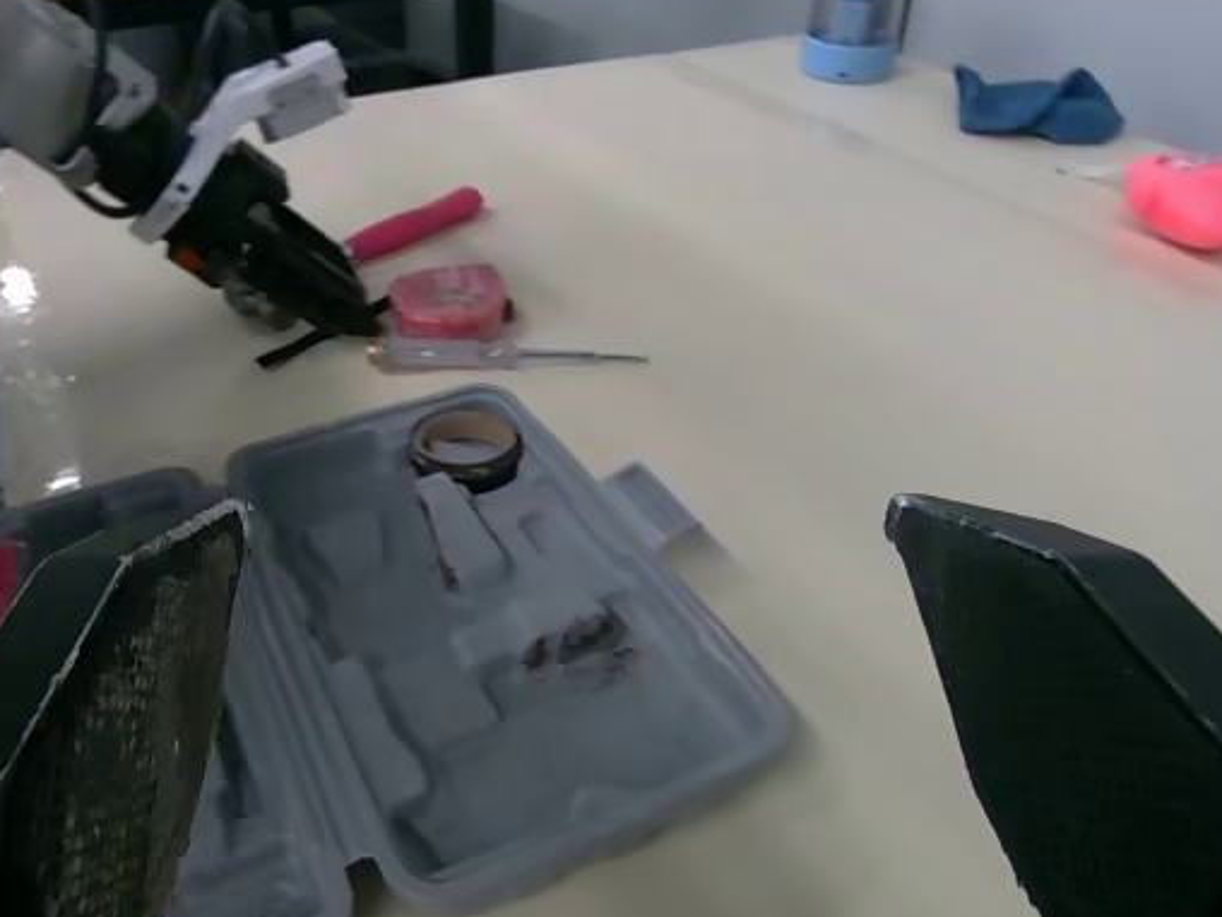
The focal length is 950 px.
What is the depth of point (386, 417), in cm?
37.5
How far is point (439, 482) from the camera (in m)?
0.345
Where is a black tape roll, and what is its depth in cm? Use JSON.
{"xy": [465, 424], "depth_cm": 37.8}
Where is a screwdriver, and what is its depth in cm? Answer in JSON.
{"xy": [395, 352], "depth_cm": 43.4}
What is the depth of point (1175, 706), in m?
0.061
